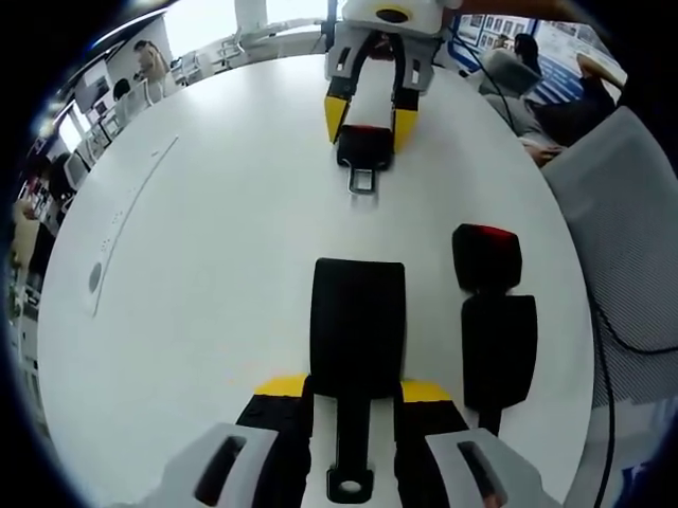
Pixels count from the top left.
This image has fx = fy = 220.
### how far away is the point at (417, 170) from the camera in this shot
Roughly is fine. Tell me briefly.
Along the camera's viewing axis, the point at (417, 170) is 19 cm out.

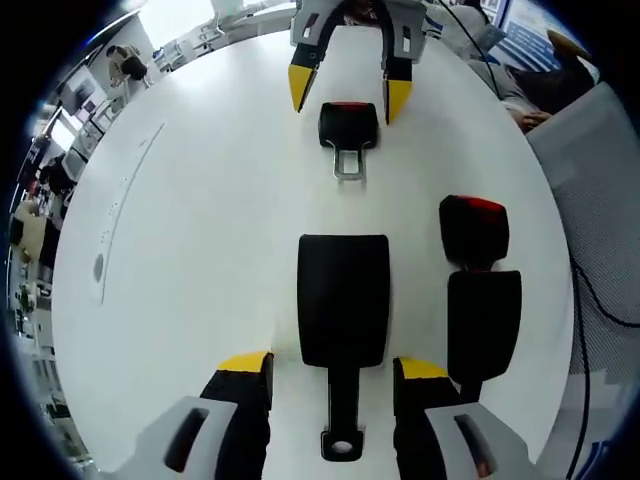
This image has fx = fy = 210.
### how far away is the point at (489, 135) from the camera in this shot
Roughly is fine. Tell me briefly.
Along the camera's viewing axis, the point at (489, 135) is 17 cm out.

